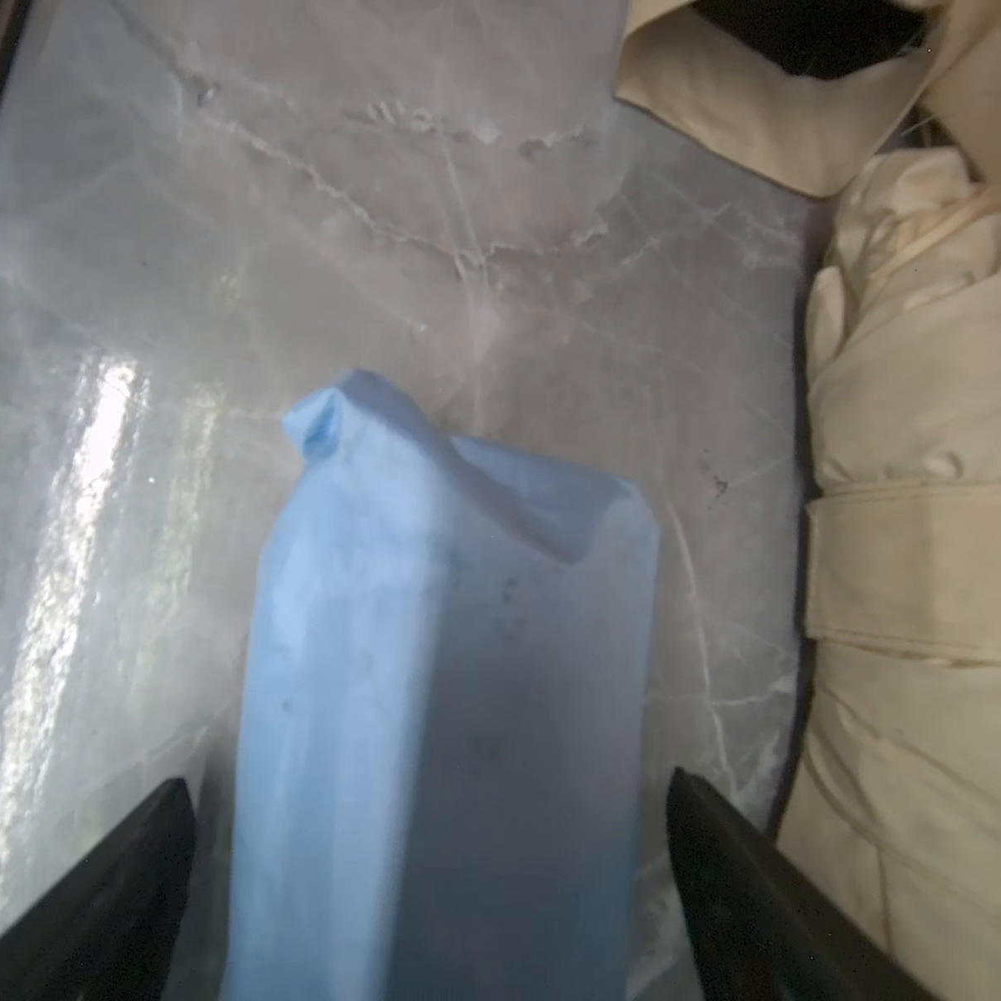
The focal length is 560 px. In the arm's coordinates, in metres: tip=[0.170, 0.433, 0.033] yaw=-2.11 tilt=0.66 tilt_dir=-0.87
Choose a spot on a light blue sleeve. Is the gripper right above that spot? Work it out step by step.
Light blue sleeve: at (431, 870)
Spot straight below the gripper: (440, 813)
Error right in the image ≈ -0.006 m
Error up in the image ≈ 0.000 m
Image right, in the arm's axes = (cos(yaw), sin(yaw)) = (cos(-2.11), sin(-2.11)) = (-0.513, -0.858)
Image up, in the arm's axes = (-sin(yaw), cos(yaw)) = (0.858, -0.513)
Move = error right · image right + error up · image up = -0.006 · (-0.513, -0.858) + 0.000 · (0.858, -0.513) = (0.003, 0.005) m
Goal = tip + move = (0.170, 0.433) + (0.003, 0.005) = (0.173, 0.438) m
Length of the move = √(0.003² + 0.005²) = 0.006 m
Lined up (within 0.02 m)? 0.006 < 0.02, so yes
